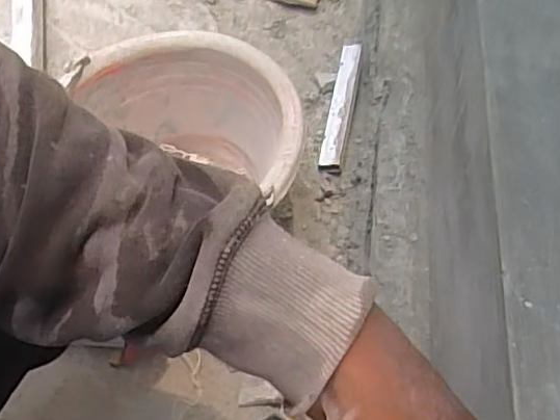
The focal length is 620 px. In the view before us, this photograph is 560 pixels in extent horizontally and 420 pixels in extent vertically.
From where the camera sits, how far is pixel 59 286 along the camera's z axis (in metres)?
0.257

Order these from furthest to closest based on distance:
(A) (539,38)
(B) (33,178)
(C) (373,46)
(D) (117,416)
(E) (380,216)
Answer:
(C) (373,46) > (E) (380,216) > (D) (117,416) > (A) (539,38) > (B) (33,178)

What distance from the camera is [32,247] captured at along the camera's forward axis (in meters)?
0.251

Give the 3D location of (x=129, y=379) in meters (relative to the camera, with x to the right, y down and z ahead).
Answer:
(-0.148, 0.167, 0.606)

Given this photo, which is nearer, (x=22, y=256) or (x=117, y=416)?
(x=22, y=256)

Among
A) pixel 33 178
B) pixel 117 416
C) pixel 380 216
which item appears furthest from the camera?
pixel 380 216

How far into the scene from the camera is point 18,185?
24.4cm

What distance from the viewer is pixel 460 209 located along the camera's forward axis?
1.747 ft

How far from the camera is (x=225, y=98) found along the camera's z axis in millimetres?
681

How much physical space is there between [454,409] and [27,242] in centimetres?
18.5

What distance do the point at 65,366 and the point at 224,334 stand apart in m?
0.405

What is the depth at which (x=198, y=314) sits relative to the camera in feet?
0.808

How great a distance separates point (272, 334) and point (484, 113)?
0.991 ft

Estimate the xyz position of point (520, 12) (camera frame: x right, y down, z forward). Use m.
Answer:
(0.201, -0.165, 0.527)

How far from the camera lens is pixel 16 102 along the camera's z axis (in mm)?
248

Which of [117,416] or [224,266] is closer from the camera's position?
[224,266]

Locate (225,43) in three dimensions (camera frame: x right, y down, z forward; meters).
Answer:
(-0.055, -0.171, 0.633)

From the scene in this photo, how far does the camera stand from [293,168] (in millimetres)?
570

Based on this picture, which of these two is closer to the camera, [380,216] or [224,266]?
[224,266]

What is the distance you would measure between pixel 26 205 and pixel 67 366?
40.8 cm

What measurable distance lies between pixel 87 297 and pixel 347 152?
531mm

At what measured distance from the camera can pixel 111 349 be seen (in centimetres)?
61.6

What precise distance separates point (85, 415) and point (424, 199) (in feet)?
1.300
